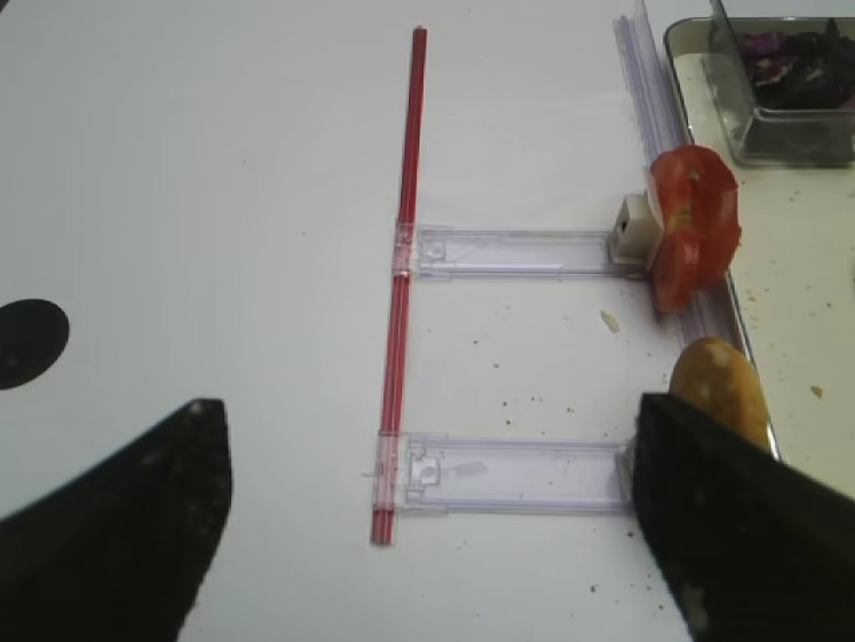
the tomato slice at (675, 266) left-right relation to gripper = Right.
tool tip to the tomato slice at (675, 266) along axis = 22 cm.
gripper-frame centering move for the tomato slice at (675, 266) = Right: 13 cm and down: 4 cm.
